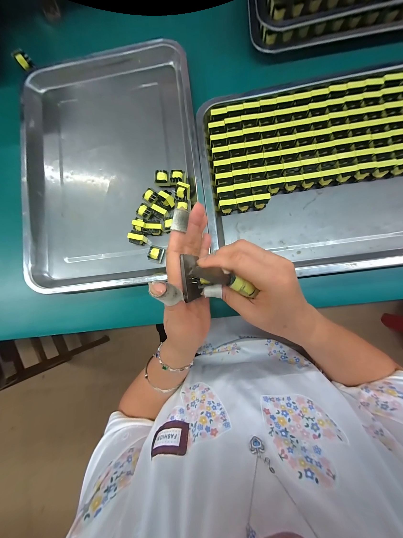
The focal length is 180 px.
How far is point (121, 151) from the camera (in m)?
0.276
